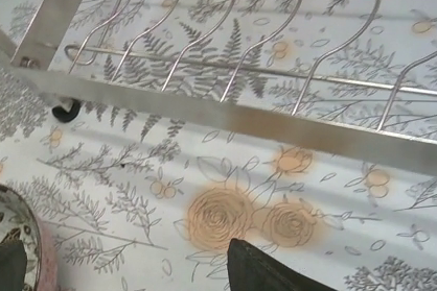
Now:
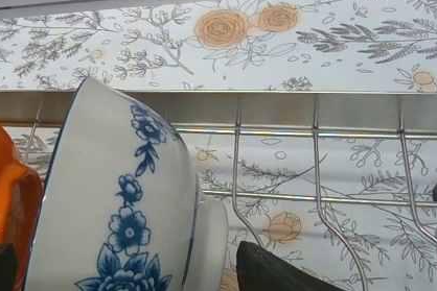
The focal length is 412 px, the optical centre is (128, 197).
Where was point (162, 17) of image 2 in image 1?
out of view
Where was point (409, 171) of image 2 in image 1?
out of view
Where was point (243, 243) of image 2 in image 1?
on the gripper
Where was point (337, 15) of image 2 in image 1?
out of view
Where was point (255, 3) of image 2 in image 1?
out of view
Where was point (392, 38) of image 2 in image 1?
out of view
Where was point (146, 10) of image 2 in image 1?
out of view
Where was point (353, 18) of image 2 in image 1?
out of view
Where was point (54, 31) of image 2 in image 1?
out of view
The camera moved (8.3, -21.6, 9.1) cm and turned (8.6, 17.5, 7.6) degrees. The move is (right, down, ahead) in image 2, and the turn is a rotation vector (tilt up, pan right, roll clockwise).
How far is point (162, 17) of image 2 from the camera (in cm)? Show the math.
Match in image 1: out of view, so can't triangulate
Depth ≈ 32.3 cm
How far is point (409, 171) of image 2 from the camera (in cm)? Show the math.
Match in image 1: out of view, so can't triangulate
Depth ≈ 22.8 cm
